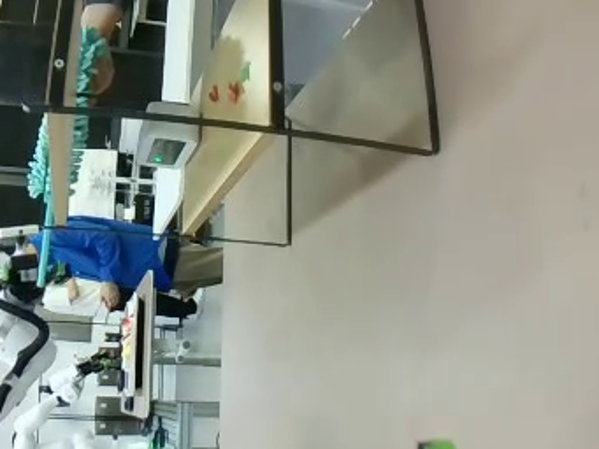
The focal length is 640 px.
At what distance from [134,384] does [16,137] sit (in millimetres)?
3199

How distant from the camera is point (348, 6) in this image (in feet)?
7.23

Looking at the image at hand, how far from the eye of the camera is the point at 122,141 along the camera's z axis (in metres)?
4.76

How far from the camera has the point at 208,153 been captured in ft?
2.45

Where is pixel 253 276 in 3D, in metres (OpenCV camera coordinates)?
(-0.079, 0.090, 1.099)

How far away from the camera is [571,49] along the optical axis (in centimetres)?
40.3

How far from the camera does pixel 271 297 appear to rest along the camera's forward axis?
991 mm

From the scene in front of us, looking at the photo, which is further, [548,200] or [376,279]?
[376,279]

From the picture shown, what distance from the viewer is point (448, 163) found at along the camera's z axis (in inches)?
21.60

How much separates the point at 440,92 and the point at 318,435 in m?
0.44

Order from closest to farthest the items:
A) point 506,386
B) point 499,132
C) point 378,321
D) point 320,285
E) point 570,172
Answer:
1. point 570,172
2. point 506,386
3. point 499,132
4. point 378,321
5. point 320,285

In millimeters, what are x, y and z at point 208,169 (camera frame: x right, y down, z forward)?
(-106, -66, 737)

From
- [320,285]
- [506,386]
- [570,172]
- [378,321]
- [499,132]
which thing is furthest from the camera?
[320,285]

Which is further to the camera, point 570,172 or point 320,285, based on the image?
point 320,285

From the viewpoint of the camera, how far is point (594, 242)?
376 millimetres

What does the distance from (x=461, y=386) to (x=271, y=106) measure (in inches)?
10.95

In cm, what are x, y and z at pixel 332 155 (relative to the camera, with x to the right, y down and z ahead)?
(4.4, -8.9, 80.6)

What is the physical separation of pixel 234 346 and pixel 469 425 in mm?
751

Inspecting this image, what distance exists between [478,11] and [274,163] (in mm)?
558

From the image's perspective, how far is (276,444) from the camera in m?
0.91

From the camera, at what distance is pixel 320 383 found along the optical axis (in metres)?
0.77

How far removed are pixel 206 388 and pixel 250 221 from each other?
185.6 centimetres
